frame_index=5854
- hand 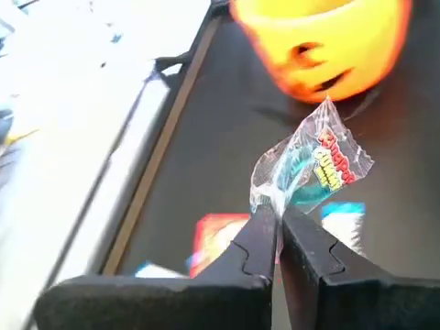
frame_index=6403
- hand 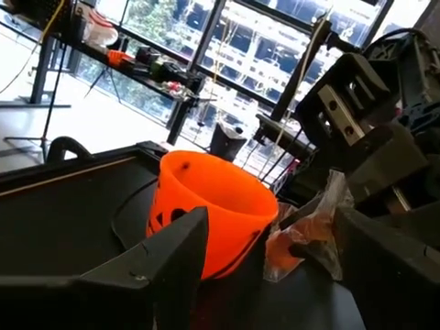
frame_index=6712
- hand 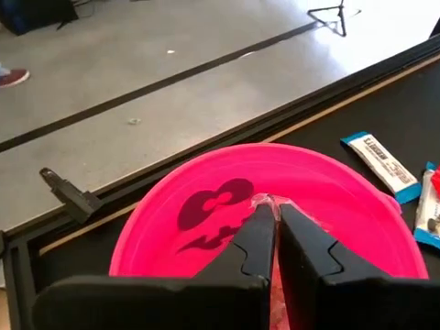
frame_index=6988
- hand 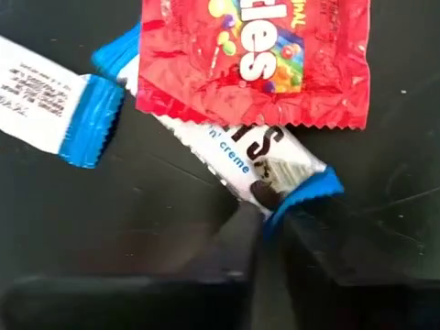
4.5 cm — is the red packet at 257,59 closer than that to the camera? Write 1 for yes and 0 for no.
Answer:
0
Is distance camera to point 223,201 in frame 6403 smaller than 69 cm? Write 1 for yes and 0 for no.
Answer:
1
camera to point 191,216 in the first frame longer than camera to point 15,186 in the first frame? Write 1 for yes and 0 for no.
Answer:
0
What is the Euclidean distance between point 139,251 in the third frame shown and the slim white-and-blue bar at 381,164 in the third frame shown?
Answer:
25 cm.
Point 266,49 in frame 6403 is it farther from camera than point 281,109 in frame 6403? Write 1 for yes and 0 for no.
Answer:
1
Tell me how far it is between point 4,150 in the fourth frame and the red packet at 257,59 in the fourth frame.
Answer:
10 cm.
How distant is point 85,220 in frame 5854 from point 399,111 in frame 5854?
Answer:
172 cm.
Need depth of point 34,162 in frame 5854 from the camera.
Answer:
229 cm.
